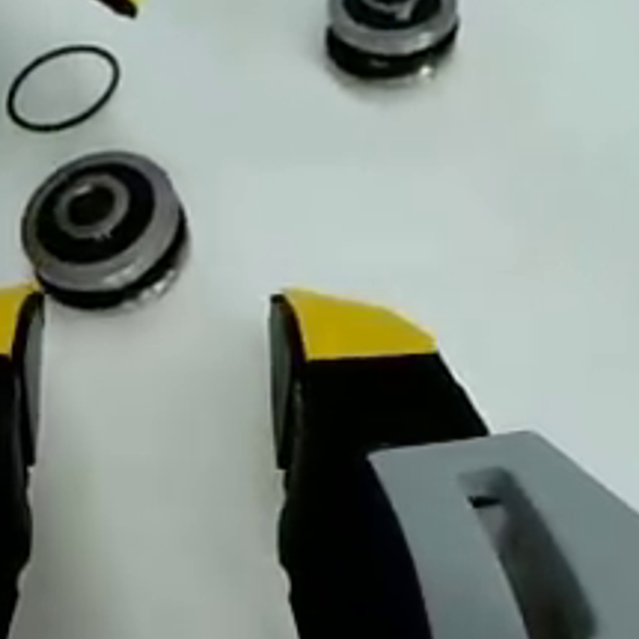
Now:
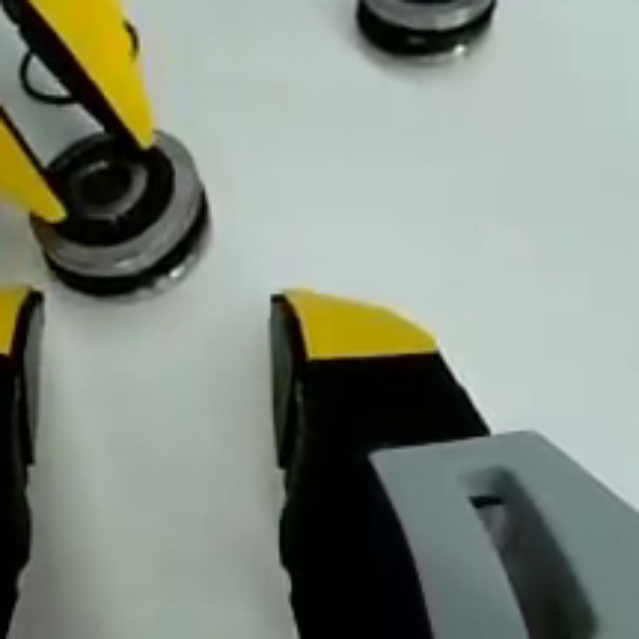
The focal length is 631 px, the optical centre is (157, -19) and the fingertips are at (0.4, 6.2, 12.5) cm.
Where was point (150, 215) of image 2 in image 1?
[132, 233]
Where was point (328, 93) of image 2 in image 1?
[301, 114]
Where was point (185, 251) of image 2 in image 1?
[167, 266]
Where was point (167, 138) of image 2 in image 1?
[147, 162]
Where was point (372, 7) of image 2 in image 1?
[340, 34]
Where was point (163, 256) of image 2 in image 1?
[146, 270]
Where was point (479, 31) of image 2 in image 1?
[444, 53]
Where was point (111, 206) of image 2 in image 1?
[96, 226]
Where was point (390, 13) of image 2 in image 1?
[357, 39]
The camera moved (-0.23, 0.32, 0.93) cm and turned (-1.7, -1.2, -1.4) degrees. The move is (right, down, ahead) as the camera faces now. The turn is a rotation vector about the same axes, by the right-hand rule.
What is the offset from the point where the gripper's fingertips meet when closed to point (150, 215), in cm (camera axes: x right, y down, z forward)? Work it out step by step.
Match in image 1: (132, 233)
Lens distortion: noticeable, but triangulation still works here
With the camera's turn undone = (132, 233) rotated by (1.7, 1.2, 1.4) degrees = (140, 211)
Disparity in x = 140 - 150 = -10 px
Pixels from centre = 140 - 157 = -17 px
Depth = (focal length * move right - pixels from centre * move ahead) / disparity = (631 * (-0.23) - (-17) * 0.93) / (-10) = (-145.13 - (-15.81)) / (-10) = -129.32 / (-10) = 12.9 cm
Right of the camera ~ -0.2 cm
Down from the camera ~ 5.0 cm
Offset = (right, down, depth) - fingertips = (-0.2, 5.0, 12.9) - (0.4, 6.2, 12.5) = (-0.6, -1.2, 0.4) cm
If I closed now, would that point be between the fingertips? maybe
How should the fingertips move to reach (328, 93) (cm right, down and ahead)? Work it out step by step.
Match in image 1: (301, 114)
Lens distortion: small
With the camera's turn undone = (301, 114) rotated by (1.7, 1.2, 1.4) degrees = (311, 99)
Disparity in x = 311 - 328 = -17 px
Pixels from centre = 311 - 157 = 154 px
Depth = (focal length * move right - pixels from centre * move ahead) / disparity = (631 * (-0.23) - 154 * 0.93) / (-17) = (-145.13 - 143.22) / (-17) = -288.35 / (-17) = 17.0 cm
Right of the camera ~ 4.7 cm
Down from the camera ~ 3.1 cm
Offset = (right, down, depth) - fingertips = (4.7, 3.1, 17.0) - (0.4, 6.2, 12.5) = (4.3, -3.1, 4.5) cm
If I closed now, would that point be between the fingertips? no
